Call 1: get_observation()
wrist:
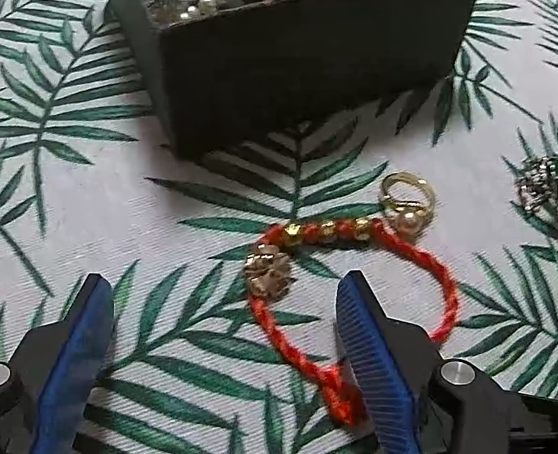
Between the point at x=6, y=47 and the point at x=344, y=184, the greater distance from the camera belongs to the point at x=6, y=47.
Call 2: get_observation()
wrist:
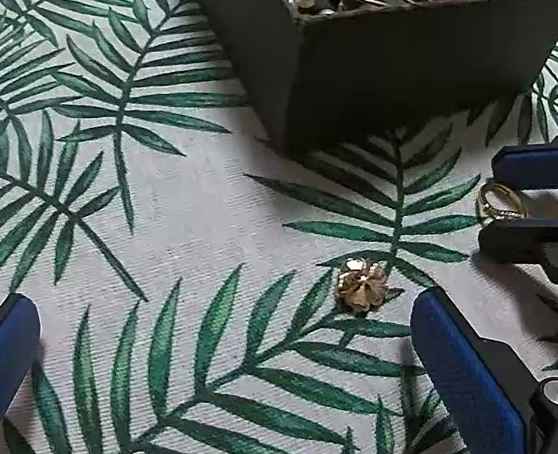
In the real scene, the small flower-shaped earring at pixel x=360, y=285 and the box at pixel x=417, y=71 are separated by 69 mm, point to point.
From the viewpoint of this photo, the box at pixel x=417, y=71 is 141 mm away.
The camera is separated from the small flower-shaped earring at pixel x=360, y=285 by 132 mm.
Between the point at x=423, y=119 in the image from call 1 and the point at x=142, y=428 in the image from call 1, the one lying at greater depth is the point at x=423, y=119 in the image from call 1.
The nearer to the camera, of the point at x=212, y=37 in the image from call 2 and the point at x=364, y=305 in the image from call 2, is the point at x=364, y=305 in the image from call 2.
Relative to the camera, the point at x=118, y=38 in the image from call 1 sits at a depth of 198 mm.
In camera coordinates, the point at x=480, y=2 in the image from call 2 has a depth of 122 mm.
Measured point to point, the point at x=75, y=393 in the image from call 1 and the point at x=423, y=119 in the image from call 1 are 156 mm apart.
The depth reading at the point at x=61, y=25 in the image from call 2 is 183 mm.
